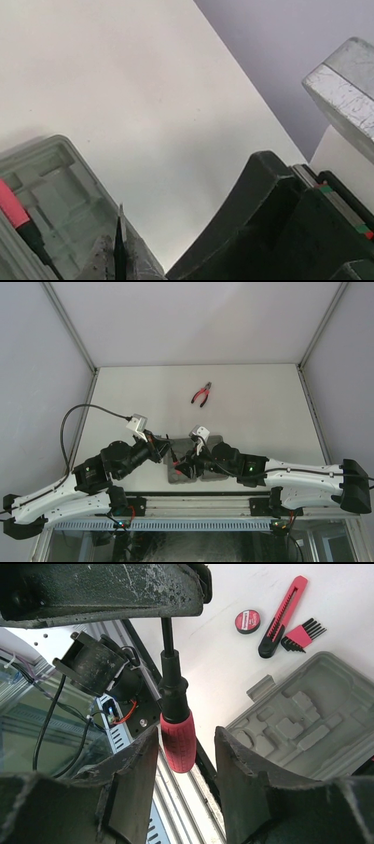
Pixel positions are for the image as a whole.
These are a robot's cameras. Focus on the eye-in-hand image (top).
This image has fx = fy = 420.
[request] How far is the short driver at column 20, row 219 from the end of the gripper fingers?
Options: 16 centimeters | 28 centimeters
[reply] 28 centimeters
